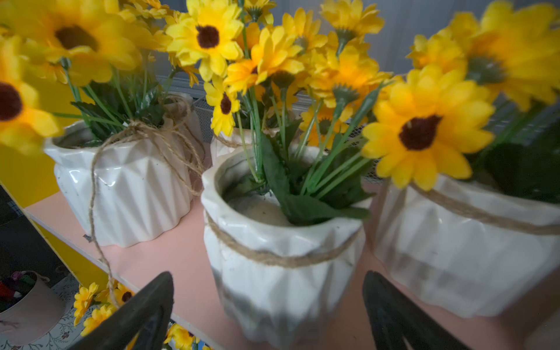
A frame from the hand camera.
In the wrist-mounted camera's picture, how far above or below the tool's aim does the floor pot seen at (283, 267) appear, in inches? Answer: Up by 0.8 inches
